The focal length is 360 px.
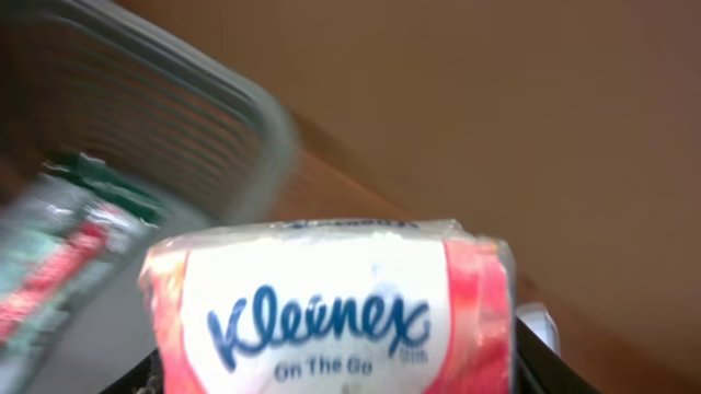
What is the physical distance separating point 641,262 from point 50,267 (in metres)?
0.83

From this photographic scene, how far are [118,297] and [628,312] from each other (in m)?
0.89

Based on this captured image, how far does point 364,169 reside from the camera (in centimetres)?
66.4

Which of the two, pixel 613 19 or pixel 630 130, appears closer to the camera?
pixel 613 19

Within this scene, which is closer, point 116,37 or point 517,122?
point 116,37

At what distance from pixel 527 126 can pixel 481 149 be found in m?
0.07

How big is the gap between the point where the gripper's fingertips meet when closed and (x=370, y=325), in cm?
4.4

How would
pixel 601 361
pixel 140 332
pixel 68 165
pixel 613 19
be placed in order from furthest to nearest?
pixel 601 361, pixel 68 165, pixel 140 332, pixel 613 19

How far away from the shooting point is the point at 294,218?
608 mm

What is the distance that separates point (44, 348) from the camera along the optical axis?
1.227ft

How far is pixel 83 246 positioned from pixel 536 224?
2.160 feet

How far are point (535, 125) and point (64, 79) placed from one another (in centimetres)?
55.1

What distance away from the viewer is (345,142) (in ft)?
2.06

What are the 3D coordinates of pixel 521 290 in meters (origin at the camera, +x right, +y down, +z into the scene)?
(0.352, 0.191, 0.728)

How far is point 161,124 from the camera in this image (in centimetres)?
39.3

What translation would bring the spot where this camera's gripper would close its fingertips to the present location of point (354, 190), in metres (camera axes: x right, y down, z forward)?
(0.007, -0.047, 0.587)

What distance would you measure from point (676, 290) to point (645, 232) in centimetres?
17.1

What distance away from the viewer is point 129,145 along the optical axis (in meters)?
0.44

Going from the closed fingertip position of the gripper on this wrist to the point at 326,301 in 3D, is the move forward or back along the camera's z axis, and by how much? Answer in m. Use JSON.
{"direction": "back", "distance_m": 0.041}

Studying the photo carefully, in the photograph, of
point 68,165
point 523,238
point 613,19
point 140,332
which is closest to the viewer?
point 613,19

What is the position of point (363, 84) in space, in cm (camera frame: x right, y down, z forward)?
(1.8, -16.5, 52.0)

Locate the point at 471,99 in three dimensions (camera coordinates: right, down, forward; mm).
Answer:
(160, -132, 472)

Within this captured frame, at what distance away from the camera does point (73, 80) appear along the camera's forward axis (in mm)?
367

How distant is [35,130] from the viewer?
0.39 metres

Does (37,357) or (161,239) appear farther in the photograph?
(161,239)

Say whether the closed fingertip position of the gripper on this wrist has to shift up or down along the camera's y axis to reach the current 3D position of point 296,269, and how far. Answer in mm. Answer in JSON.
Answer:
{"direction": "up", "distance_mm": 22}

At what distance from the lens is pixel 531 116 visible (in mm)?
459
